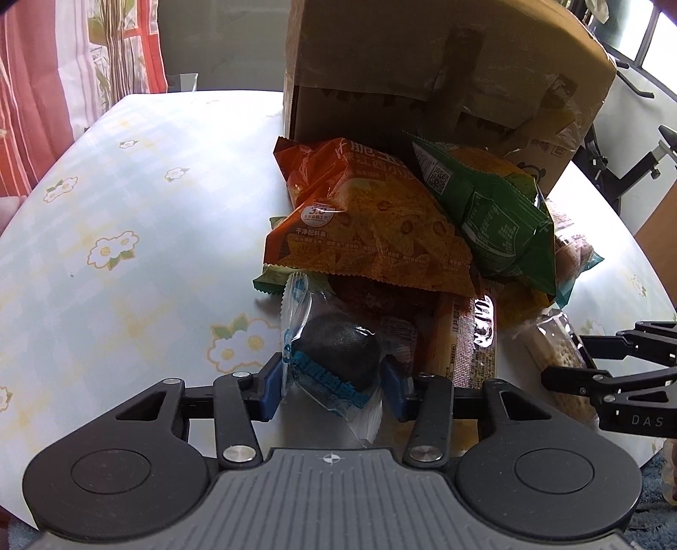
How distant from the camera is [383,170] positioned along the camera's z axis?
0.185 meters

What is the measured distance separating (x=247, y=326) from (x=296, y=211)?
0.074 meters

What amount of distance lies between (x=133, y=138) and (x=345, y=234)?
12.78 inches

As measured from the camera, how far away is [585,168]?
106.2cm

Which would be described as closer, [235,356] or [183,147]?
[235,356]

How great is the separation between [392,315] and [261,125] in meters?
0.284

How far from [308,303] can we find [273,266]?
50mm

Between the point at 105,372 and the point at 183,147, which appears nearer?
the point at 105,372

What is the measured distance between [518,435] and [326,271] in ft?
0.422

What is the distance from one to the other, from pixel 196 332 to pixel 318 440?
0.095 meters

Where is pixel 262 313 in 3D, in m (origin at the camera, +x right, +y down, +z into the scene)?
(-0.043, 0.017, 0.192)

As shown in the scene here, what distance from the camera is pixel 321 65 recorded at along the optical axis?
0.176 m

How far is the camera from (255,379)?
10.6 centimetres

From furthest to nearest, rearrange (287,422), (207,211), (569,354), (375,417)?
(207,211) → (569,354) → (287,422) → (375,417)

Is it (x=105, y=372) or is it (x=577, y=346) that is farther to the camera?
(x=577, y=346)

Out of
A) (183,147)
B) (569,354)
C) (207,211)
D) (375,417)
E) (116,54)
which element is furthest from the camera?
(116,54)

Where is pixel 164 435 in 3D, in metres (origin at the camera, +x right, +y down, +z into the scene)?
(-0.039, 0.035, 0.061)

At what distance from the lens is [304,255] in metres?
0.169

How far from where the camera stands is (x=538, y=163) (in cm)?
25.6

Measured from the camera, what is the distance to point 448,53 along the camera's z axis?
0.549 feet

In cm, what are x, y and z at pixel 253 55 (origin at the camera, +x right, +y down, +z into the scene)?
(-35.4, -102.5, 110.6)

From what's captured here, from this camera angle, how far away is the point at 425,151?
0.629 ft

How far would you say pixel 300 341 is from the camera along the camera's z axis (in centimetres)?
13.5
